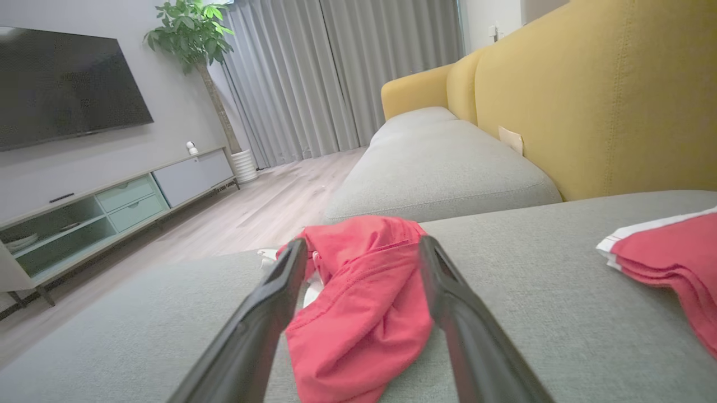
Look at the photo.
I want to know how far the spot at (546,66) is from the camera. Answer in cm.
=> That's 60.4cm.
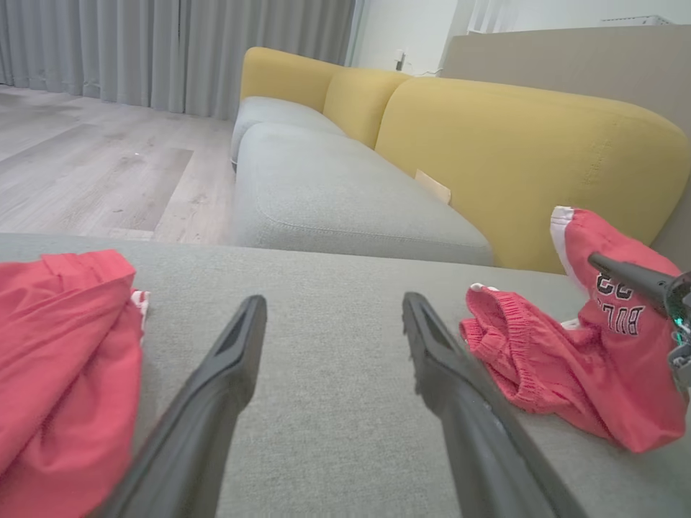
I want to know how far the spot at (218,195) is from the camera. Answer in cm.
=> That's 160.9cm.
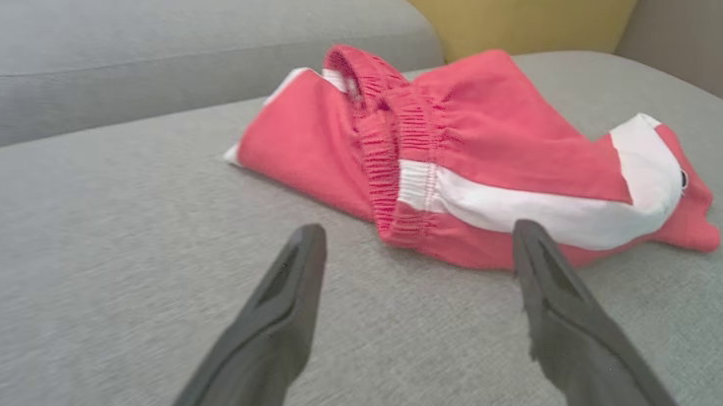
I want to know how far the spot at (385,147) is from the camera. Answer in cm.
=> That's 23.0cm.
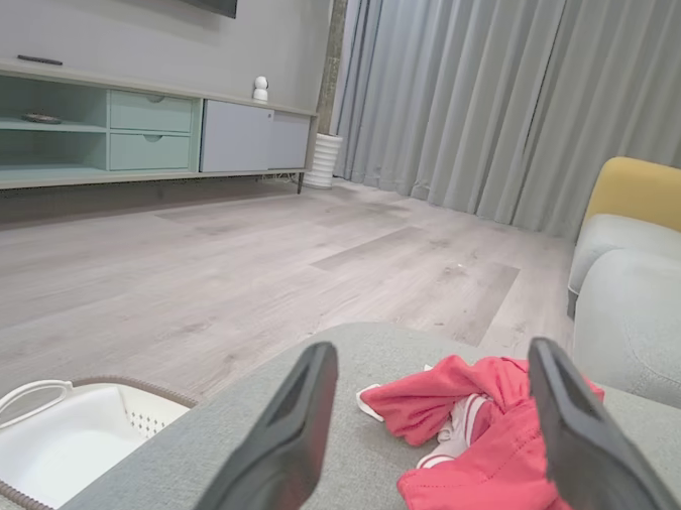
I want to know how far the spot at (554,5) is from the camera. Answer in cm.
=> That's 340.9cm.
